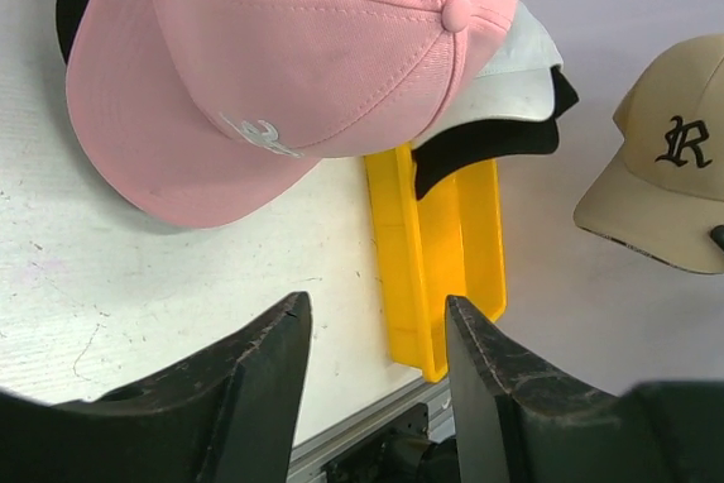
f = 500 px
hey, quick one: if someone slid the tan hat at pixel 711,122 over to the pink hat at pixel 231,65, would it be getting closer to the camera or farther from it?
closer

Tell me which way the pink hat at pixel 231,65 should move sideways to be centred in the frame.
right

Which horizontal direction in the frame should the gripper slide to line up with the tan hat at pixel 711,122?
right

